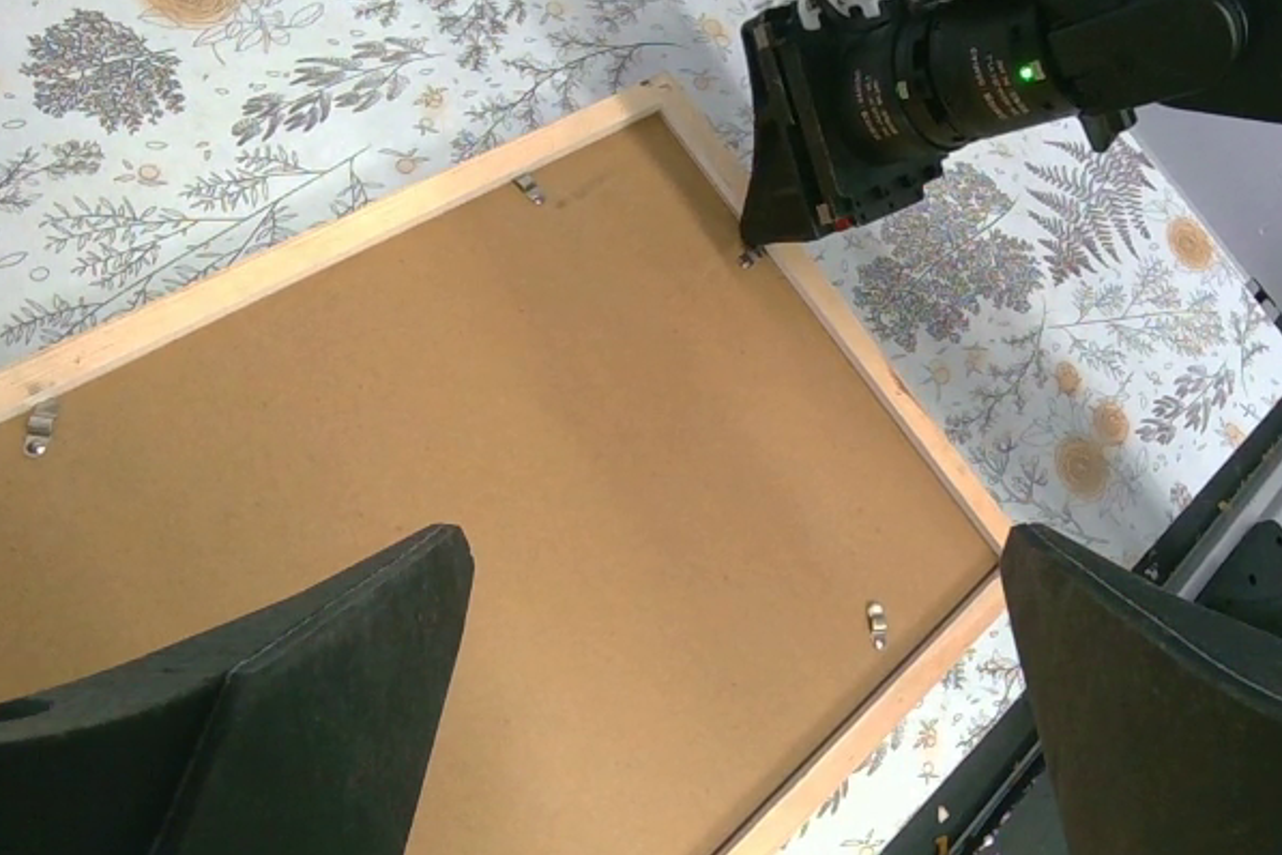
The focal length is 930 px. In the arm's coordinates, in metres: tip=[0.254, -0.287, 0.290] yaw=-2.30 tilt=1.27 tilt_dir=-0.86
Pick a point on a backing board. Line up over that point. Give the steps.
Backing board: at (537, 381)
Where the gripper would land: (495, 684)
Error right in the image ≈ 0.006 m
Error up in the image ≈ 0.138 m
Image right, in the arm's axes = (cos(yaw), sin(yaw)) = (cos(-2.30), sin(-2.30)) = (-0.666, -0.746)
Image up, in the arm's axes = (-sin(yaw), cos(yaw)) = (0.746, -0.666)
Move = error right × image right + error up × image up = 0.006 × (-0.666, -0.746) + 0.138 × (0.746, -0.666) = (0.099, -0.096) m
Goal = tip + move = (0.254, -0.287) + (0.099, -0.096) = (0.353, -0.383) m
Length of the move = √(0.099² + (-0.096)²) = 0.138 m
Lined up before the move (within 0.02 m)? 0.138 ≥ 0.02, so no
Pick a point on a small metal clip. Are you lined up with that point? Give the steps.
Small metal clip: at (37, 430)
Where the gripper would land: (495, 684)
Error right in the image ≈ -0.183 m
Error up in the image ≈ 0.087 m
Image right, in the arm's axes = (cos(yaw), sin(yaw)) = (cos(-2.30), sin(-2.30)) = (-0.666, -0.746)
Image up, in the arm's axes = (-sin(yaw), cos(yaw)) = (0.746, -0.666)
Move = error right × image right + error up × image up = -0.183 × (-0.666, -0.746) + 0.087 × (0.746, -0.666) = (0.187, 0.079) m
Goal = tip + move = (0.254, -0.287) + (0.187, 0.079) = (0.441, -0.208) m
Length of the move = √(0.187² + 0.079²) = 0.203 m
Lined up (within 0.02 m)? 0.203 ≥ 0.02, so no
